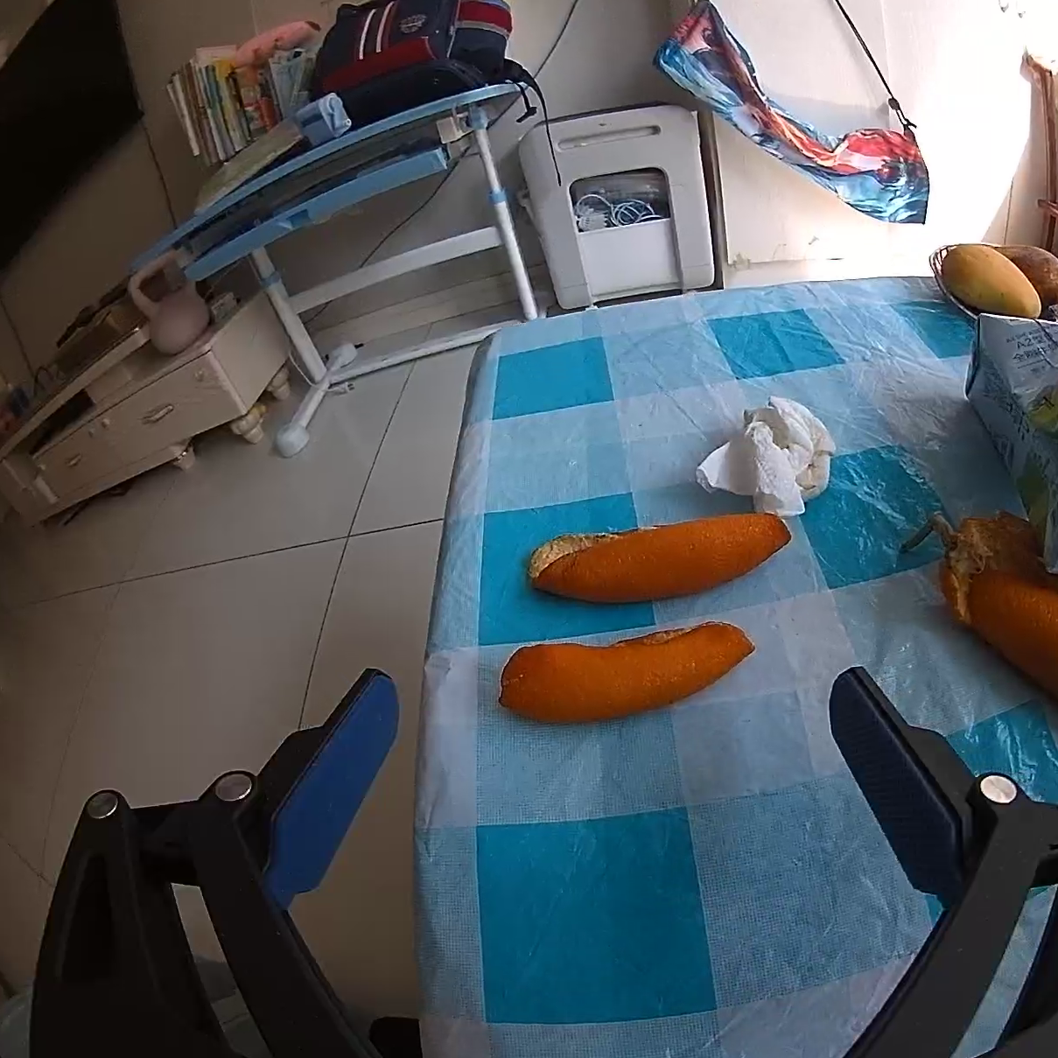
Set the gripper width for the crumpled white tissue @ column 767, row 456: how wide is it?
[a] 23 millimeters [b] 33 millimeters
b

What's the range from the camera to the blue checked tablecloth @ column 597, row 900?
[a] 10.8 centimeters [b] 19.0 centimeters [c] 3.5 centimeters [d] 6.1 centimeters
a

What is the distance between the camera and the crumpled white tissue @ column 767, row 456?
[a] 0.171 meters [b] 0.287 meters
a

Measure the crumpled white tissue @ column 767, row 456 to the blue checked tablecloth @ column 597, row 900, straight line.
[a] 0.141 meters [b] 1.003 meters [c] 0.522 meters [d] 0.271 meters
a

